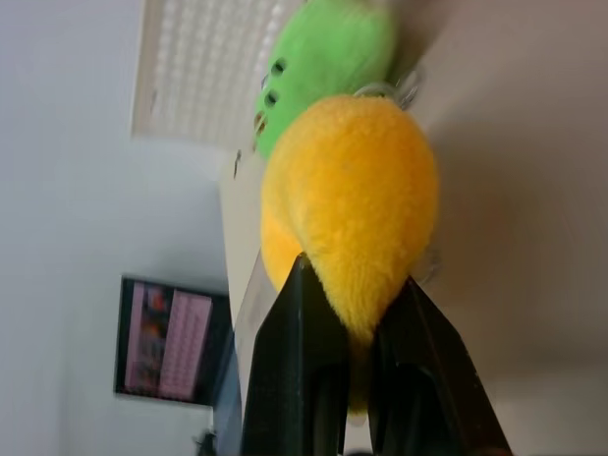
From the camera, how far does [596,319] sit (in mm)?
79

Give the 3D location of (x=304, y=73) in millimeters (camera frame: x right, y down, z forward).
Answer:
(0, -72, 178)

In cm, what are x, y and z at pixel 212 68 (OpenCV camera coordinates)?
(-8.4, -14.8, 35.6)

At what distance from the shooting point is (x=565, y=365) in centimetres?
8.0

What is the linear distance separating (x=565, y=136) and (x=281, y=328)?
3.25 inches

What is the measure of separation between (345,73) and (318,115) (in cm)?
10.0

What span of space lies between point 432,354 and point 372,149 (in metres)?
0.036

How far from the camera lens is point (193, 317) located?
31.70 inches

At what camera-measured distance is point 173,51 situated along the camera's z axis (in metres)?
0.342

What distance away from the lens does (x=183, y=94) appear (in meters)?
0.370

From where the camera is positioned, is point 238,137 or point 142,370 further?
point 142,370

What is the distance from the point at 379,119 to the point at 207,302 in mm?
774

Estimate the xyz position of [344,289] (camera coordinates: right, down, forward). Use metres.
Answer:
(0.007, 0.010, 0.064)

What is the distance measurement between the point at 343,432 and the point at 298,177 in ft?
0.154

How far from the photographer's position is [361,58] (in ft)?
0.542

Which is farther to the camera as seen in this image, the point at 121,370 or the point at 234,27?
the point at 121,370

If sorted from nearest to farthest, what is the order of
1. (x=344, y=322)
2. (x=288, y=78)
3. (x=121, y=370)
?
(x=344, y=322), (x=288, y=78), (x=121, y=370)

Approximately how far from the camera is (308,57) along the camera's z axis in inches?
6.92

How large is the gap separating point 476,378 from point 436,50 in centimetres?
13.0

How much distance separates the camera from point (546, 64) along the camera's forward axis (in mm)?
100

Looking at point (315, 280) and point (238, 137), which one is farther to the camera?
point (238, 137)

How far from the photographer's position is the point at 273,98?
7.54 inches

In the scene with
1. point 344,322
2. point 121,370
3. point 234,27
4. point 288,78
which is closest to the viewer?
point 344,322
